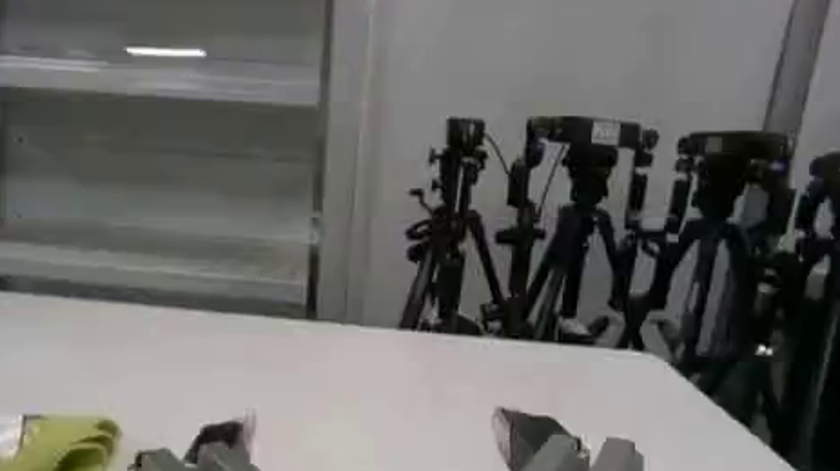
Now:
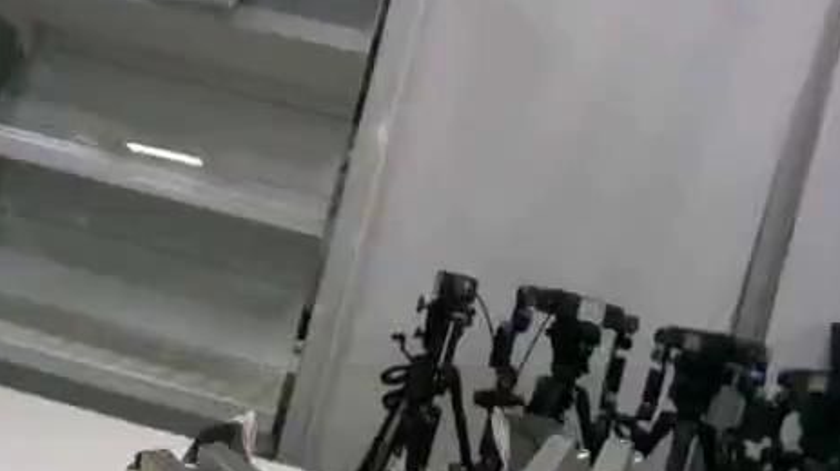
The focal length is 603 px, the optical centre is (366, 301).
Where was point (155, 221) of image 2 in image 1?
[162, 123]
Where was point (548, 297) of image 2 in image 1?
[557, 127]
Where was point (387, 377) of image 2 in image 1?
[410, 233]
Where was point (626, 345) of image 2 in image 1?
[646, 160]
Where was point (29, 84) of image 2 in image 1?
[9, 5]
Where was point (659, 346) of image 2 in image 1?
[682, 156]
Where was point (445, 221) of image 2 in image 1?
[449, 67]
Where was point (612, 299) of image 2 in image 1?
[627, 116]
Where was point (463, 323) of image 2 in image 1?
[476, 168]
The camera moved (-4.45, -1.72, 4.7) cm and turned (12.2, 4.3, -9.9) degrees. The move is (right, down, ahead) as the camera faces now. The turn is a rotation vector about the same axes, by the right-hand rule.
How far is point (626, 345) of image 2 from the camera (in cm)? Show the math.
Same point in image 1: (646, 160)
Lens distortion: small
Corrected for the turn = (646, 160) rotated by (-12.2, -4.3, 9.9) degrees = (597, 336)
Disparity in x = 597 - 626 = -29 px
Pixels from centre = 597 - 366 = 231 px
Depth = (focal length * move right - pixels from centre * move ahead) / disparity = (603 * (-4.45) - 231 * 4.7) / (-29) = (-2683.35 - 1085.7) / (-29) = -3769.05 / (-29) = 130.0 cm
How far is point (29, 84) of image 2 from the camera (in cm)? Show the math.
Same point in image 1: (9, 5)
Lens distortion: small
Corrected for the turn = (9, 5) rotated by (-12.2, -4.3, 9.9) degrees = (24, 85)
Disparity in x = 24 - 29 = -5 px, too small to triangulate
Estimated depth ≈ 147.3 cm
